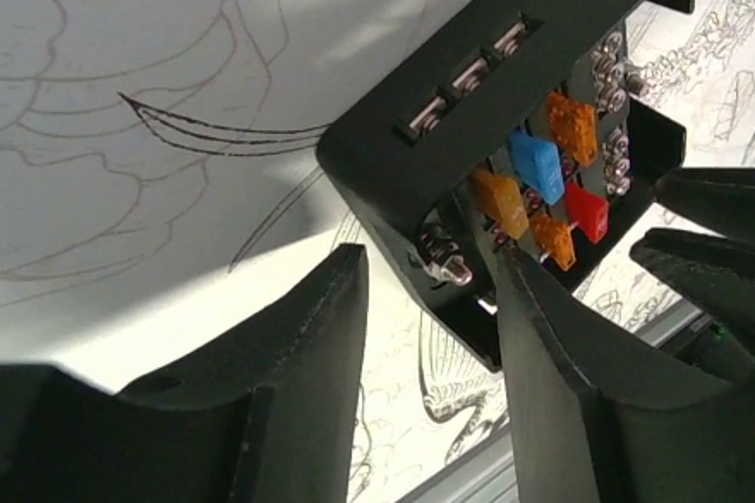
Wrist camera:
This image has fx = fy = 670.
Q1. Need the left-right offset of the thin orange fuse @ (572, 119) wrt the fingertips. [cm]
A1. I need to move sideways to line up with the thin orange fuse @ (572, 119), and the move is 3.5cm right.

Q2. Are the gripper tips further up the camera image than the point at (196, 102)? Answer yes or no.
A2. No.

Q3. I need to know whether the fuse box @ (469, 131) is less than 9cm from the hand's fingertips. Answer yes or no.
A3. yes

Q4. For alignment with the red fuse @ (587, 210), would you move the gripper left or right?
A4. To reach the red fuse @ (587, 210), the hand has to go right.

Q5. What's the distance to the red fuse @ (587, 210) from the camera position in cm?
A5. The z-distance from the camera to the red fuse @ (587, 210) is 17.1cm.

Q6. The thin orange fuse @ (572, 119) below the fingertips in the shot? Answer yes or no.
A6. No.

